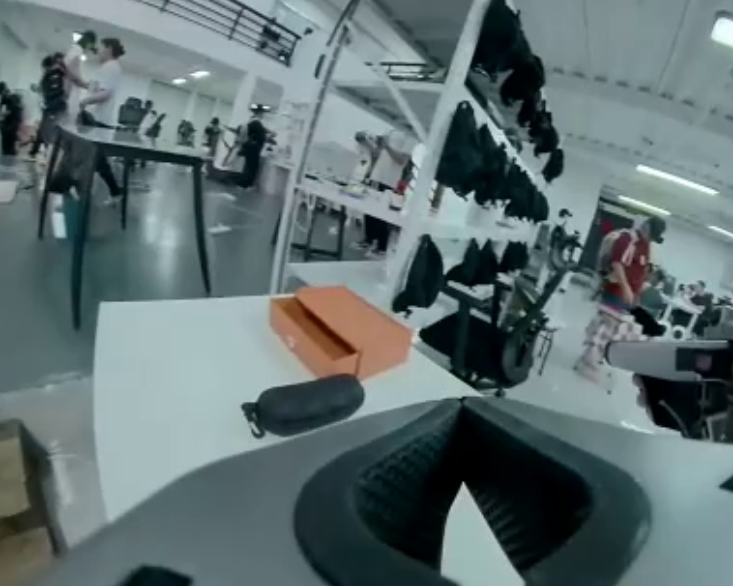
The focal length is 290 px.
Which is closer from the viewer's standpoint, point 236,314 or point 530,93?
point 236,314

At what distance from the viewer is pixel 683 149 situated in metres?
2.131

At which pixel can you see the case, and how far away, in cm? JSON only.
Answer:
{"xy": [306, 401], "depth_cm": 40.6}

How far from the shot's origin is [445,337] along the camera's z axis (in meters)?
1.408

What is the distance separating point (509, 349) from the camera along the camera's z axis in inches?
47.17

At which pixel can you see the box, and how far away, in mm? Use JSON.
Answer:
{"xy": [337, 331], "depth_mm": 571}

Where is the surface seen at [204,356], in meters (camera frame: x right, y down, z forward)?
(-0.289, 0.115, 0.516)

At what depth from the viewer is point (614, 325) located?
1831 mm

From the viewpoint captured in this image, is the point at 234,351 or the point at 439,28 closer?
the point at 234,351

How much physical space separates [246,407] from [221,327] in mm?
261

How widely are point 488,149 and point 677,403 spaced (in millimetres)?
908

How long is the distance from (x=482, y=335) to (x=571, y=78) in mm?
3202

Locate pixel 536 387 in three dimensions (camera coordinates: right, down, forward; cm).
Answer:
(125.1, 77.1, 194.3)

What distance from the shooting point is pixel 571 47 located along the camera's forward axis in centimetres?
170.3

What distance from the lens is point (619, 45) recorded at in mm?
1308

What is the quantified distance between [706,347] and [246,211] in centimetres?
395.3

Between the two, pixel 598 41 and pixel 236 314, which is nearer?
pixel 236 314

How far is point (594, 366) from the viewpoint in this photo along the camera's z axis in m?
2.185

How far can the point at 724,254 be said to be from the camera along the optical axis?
7.542 feet
